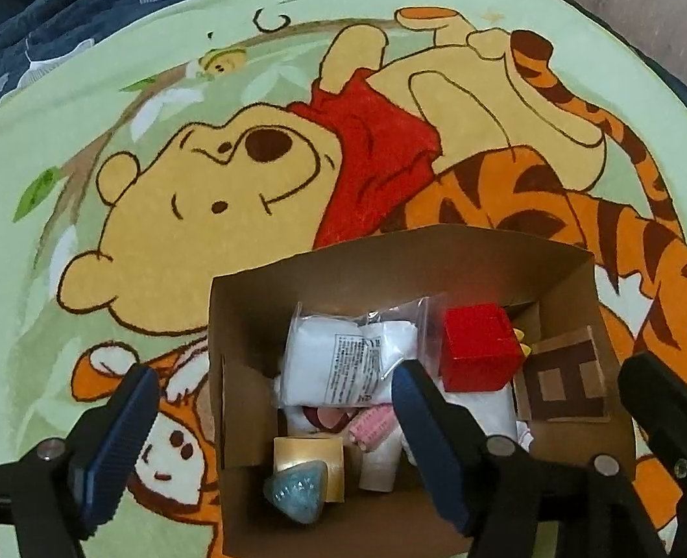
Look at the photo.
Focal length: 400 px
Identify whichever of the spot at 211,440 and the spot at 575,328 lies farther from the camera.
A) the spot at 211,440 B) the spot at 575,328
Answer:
A)
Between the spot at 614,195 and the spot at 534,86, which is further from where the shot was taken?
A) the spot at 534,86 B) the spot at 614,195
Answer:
A)
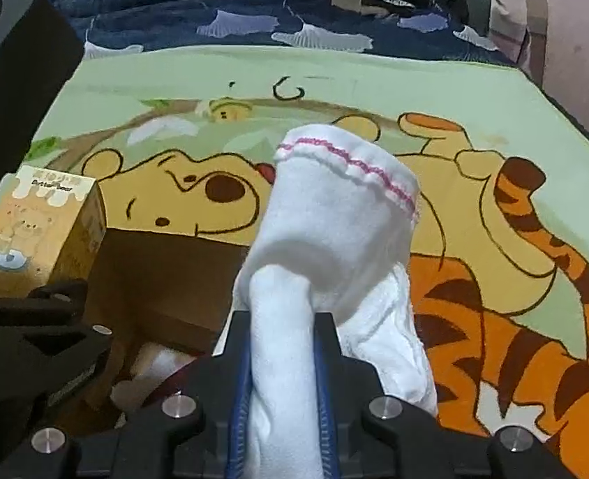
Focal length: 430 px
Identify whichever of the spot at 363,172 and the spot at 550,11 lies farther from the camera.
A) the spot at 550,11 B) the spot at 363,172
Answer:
A)
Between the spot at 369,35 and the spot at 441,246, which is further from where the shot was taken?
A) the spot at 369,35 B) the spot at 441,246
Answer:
A)
